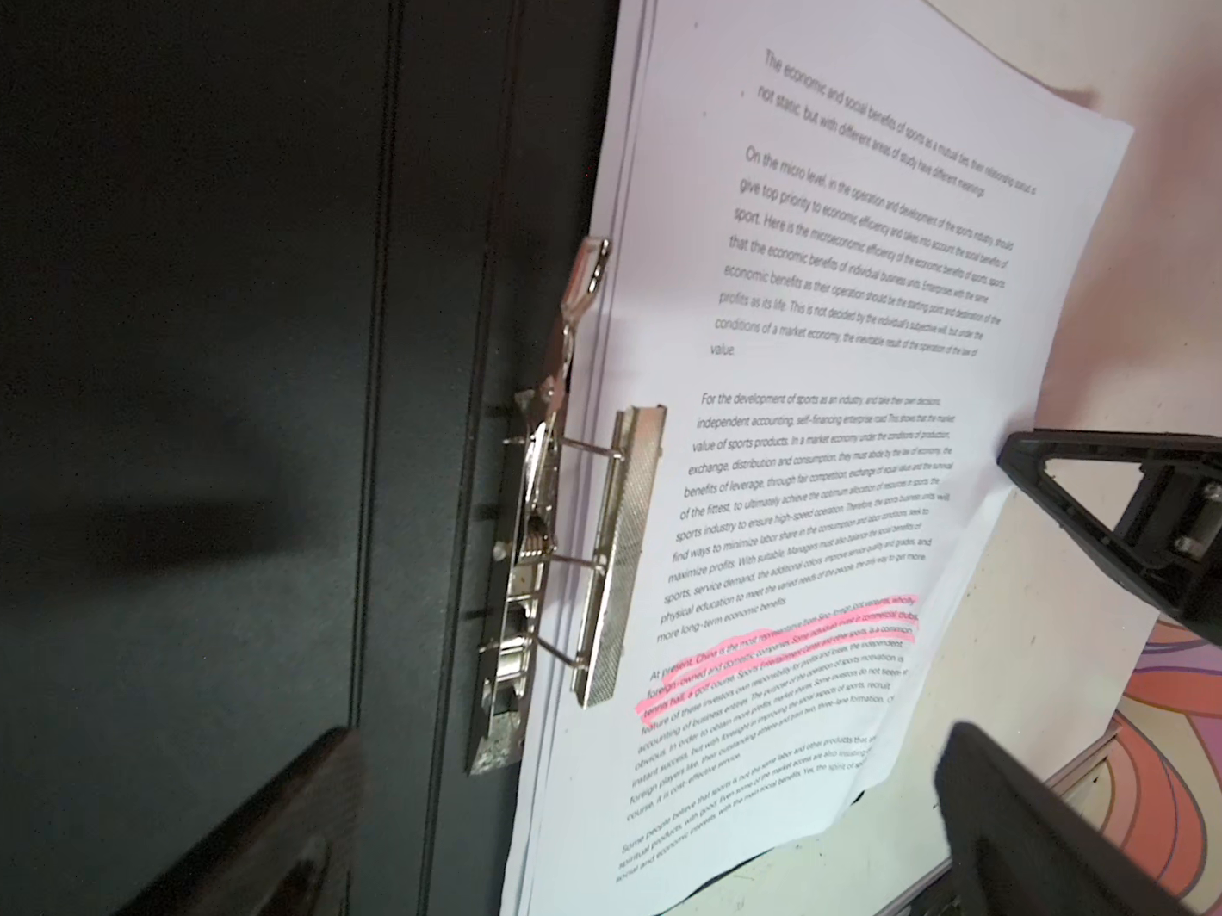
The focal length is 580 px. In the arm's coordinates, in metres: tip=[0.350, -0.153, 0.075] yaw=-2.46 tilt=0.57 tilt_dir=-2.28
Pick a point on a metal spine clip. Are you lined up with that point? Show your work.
Metal spine clip: at (530, 551)
Going straight down, the gripper lands at: (509, 590)
Offset right in the image ≈ 0.005 m
Offset up in the image ≈ 0.009 m
Image right, in the arm's axes = (cos(yaw), sin(yaw)) = (cos(-2.46), sin(-2.46)) = (-0.777, -0.630)
Image up, in the arm's axes = (-sin(yaw), cos(yaw)) = (0.630, -0.777)
Move = offset right × image right + offset up × image up = 0.005 × (-0.777, -0.630) + 0.009 × (0.630, -0.777) = (0.002, -0.010) m
Target = tip + move = (0.350, -0.153) + (0.002, -0.010) = (0.352, -0.163) m
Length of the move = √(0.002² + (-0.010)²) = 0.010 m
Lined up (within 0.02 m)? 0.010 < 0.02, so yes
